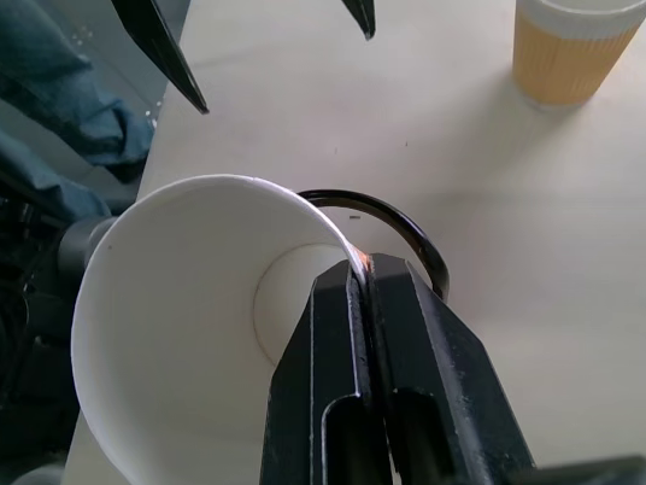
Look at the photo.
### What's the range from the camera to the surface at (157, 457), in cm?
10.8 cm

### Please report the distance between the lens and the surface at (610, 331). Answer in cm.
25.4 cm

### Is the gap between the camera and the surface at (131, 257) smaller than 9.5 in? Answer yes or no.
yes

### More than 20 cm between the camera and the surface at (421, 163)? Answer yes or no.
yes

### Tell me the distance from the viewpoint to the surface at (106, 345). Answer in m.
0.112 m

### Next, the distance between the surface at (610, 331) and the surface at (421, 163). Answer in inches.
5.8 in

